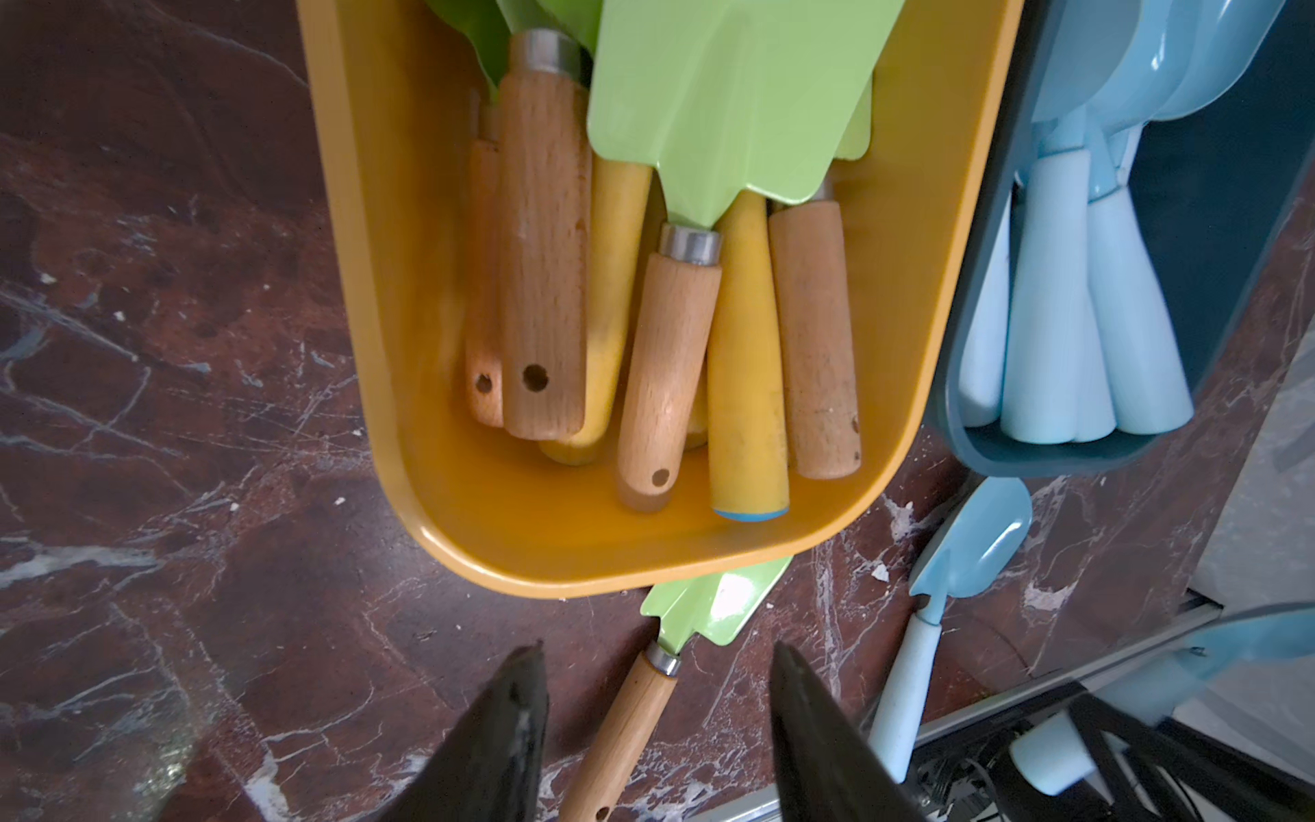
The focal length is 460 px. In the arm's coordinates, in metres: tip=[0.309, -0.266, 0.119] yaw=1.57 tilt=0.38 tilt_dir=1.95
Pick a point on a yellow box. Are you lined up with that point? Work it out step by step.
Yellow box: at (527, 523)
Where the gripper would land: (583, 502)
Gap right in the image ≈ -0.019 m
Gap up in the image ≈ 0.000 m
Image right, in the arm's axes = (cos(yaw), sin(yaw)) = (cos(1.57), sin(1.57)) = (0.001, 1.000)
Image up, in the arm's axes = (-sin(yaw), cos(yaw)) = (-1.000, 0.001)
Move = gap right · image right + gap up · image up = -0.019 · (0.001, 1.000) + 0.000 · (-1.000, 0.001) = (0.000, -0.019) m
New position = tip + move = (0.309, -0.266) + (0.000, -0.019) = (0.309, -0.285) m
Distance to move = √(0.000² + (-0.019)²) = 0.019 m
Lined up (within 0.02 m)? 0.019 < 0.02, so yes
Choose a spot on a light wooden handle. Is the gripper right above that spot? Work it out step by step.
Light wooden handle: at (805, 229)
Where the gripper would land: (583, 502)
Gap right in the image ≈ 0.070 m
Gap up in the image ≈ 0.080 m
Image right, in the arm's axes = (cos(yaw), sin(yaw)) = (cos(1.57), sin(1.57)) = (0.001, 1.000)
Image up, in the arm's axes = (-sin(yaw), cos(yaw)) = (-1.000, 0.001)
Move = gap right · image right + gap up · image up = 0.070 · (0.001, 1.000) + 0.080 · (-1.000, 0.001) = (-0.080, 0.070) m
New position = tip + move = (0.309, -0.266) + (-0.080, 0.070) = (0.229, -0.196) m
Distance to move = √((-0.080)² + 0.070²) = 0.106 m
Lined up (within 0.02 m)? 0.106 ≥ 0.02, so no
